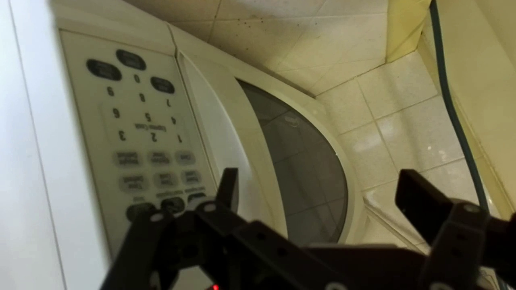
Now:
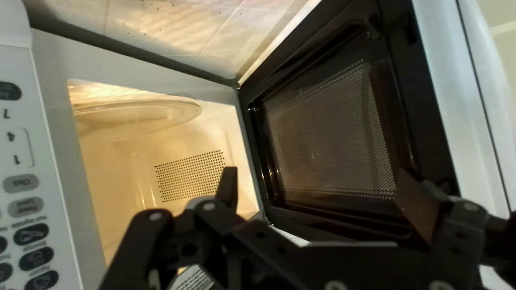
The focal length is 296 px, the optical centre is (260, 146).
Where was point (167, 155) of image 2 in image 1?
hidden
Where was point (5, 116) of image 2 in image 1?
[168, 104]
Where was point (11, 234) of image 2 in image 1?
[185, 197]
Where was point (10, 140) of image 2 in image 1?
[173, 123]
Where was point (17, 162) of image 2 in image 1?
[180, 141]
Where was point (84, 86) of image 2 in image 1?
hidden
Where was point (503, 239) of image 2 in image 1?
on the gripper
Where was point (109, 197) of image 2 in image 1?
hidden
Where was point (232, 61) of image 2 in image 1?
[301, 77]
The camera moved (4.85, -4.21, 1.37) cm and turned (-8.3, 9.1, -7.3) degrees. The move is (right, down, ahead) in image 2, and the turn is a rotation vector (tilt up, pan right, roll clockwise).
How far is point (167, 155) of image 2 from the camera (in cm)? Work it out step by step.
Same point in image 1: hidden, so can't triangulate
Depth ≈ 56.9 cm
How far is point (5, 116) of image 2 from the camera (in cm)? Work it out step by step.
Same point in image 1: (168, 104)
Lens distortion: small
Corrected for the turn = (168, 104) rotated by (8.3, -9.1, 7.3) degrees = (119, 39)
Disparity in x = 119 - 5 = 114 px
Pixels from centre = 119 - 260 = -141 px
Depth = (focal length · move right - pixels from centre · move ahead) / disparity = (296 · 4.85 - (-141) · 1.37) / 114 = (1435.6 - (-193.17)) / 114 = 1628.77 / 114 = 14.3 cm
